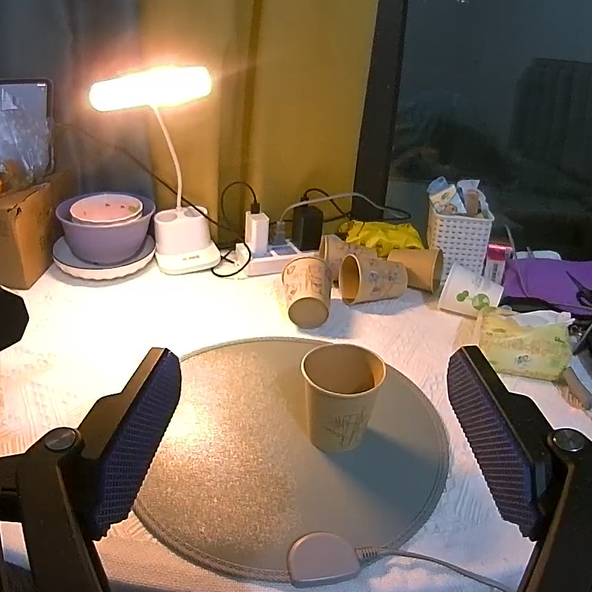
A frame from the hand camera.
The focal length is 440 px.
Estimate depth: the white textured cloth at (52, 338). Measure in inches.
18.2 in.
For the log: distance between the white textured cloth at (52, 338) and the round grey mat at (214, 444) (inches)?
10.4 in or so.
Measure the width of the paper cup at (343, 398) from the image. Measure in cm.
5.9 cm or so.
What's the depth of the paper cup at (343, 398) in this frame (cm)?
Looks like 32.7 cm.
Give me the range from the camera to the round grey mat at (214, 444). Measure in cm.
Depth: 35.9 cm.
